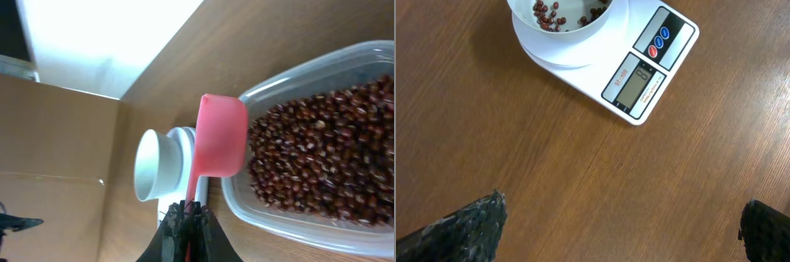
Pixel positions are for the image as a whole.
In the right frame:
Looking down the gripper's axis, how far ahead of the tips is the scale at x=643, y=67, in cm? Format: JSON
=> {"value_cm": 24.2}
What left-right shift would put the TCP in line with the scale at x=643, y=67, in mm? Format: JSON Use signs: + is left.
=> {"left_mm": -20}
